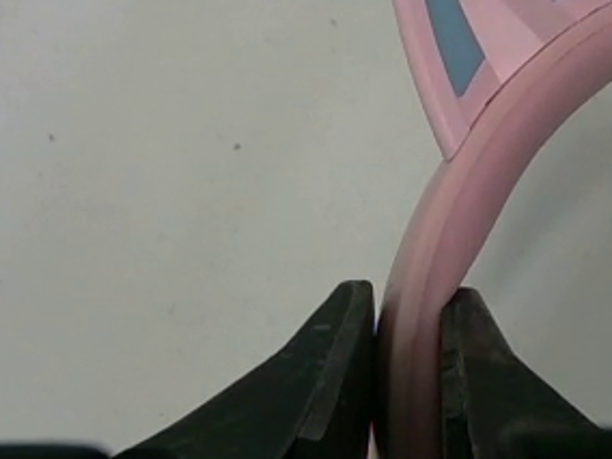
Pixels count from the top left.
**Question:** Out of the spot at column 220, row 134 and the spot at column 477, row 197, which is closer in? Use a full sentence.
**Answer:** Between the spot at column 220, row 134 and the spot at column 477, row 197, the one closer to the camera is the spot at column 477, row 197.

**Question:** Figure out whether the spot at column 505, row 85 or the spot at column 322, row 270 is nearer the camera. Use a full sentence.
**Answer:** Depth-wise, of the spot at column 322, row 270 and the spot at column 505, row 85, the nearer is the spot at column 505, row 85.

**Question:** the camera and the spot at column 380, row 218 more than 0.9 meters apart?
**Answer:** No.

